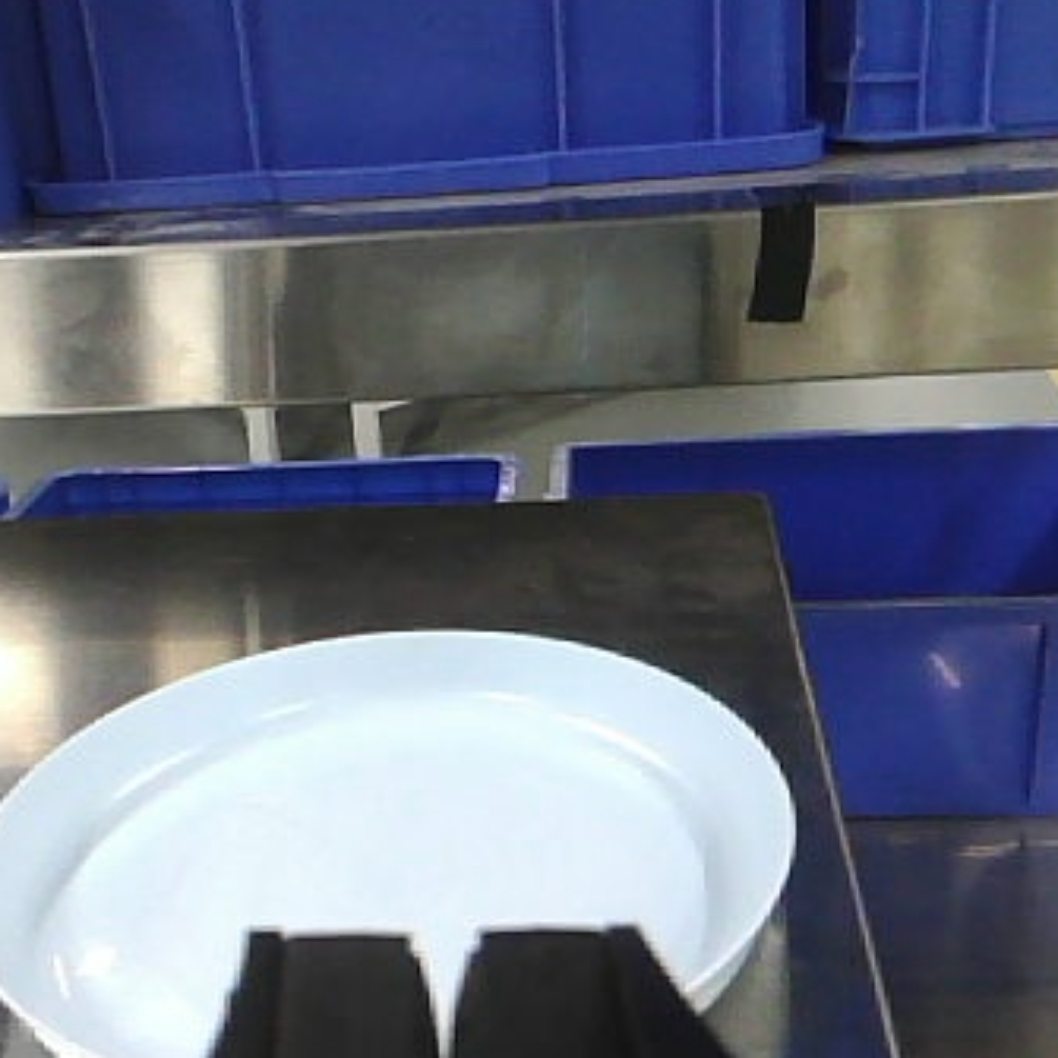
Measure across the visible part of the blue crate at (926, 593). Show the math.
True span ≈ 29.5 cm
Opposite edges: (926, 431), (926, 813)
Span in the image = 813 - 431 = 382 px
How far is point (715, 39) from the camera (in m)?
0.686
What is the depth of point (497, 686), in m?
0.427
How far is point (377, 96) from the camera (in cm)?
69.4
